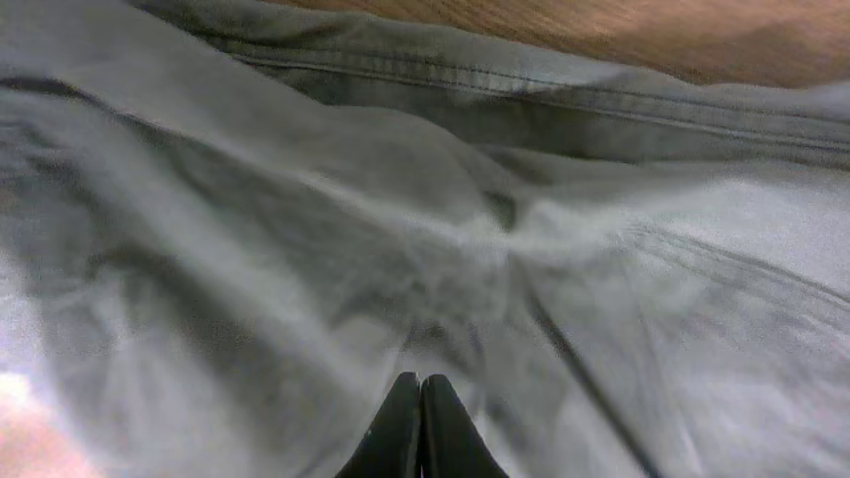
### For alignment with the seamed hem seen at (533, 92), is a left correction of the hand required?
Nope.

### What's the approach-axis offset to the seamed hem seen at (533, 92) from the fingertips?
The gripper's remaining advance to be level with the seamed hem seen at (533, 92) is 126 mm.

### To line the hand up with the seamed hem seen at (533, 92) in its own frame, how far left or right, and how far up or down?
The sideways and vertical offset from the gripper's axis to the seamed hem seen at (533, 92) is 48 mm right and 51 mm up.

